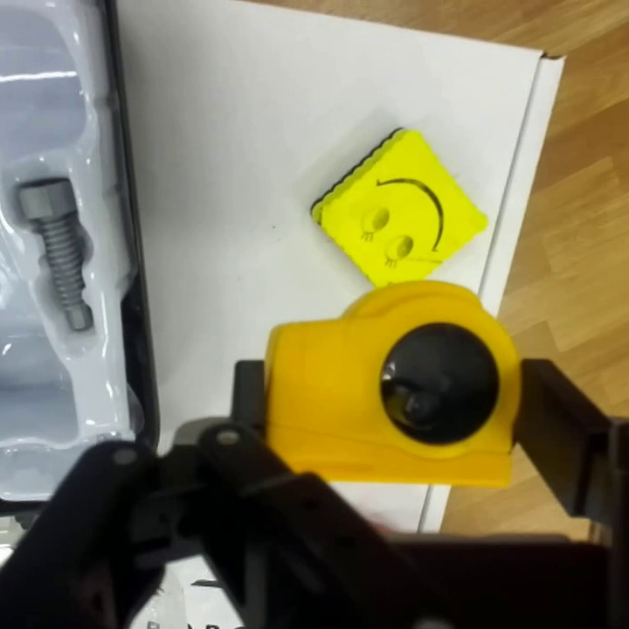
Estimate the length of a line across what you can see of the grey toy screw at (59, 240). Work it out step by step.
Actual size ≈ 5.3 cm
Endpoints: (42, 181), (86, 329)
Size in pixels = √((86 − 42)² + (329 − 181)²) = 154 px
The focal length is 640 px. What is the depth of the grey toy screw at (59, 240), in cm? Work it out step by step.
Distance = focal length × actual size / size in pixels = 640 × 5.3 / 154 = 22.0 cm
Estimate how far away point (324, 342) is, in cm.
16.2
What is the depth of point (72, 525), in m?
0.096
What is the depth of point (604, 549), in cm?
9.3
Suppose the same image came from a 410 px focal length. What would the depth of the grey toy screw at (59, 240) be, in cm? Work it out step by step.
Distance = focal length × actual size / size in pixels = 410 × 5.3 / 154 = 14.1 cm
